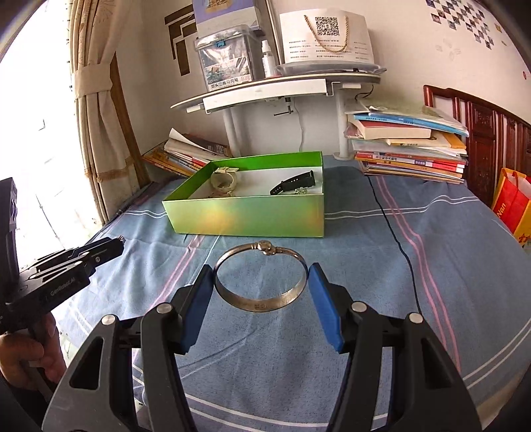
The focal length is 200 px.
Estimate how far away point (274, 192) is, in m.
0.42
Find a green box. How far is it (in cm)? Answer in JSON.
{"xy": [282, 215], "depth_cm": 28.5}
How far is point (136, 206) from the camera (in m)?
0.53
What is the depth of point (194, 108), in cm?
40.0
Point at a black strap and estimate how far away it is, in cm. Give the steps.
Position in the image: (303, 180)
Edges: (270, 190), (314, 177)
Span in pixels = sqrt((314 - 270)^2 + (190 - 177)^2) = 46 px
True span: about 9.7 cm
Distance = focal length * true span / span in pixels = 200 * 9.7 / 46 = 42.2 cm
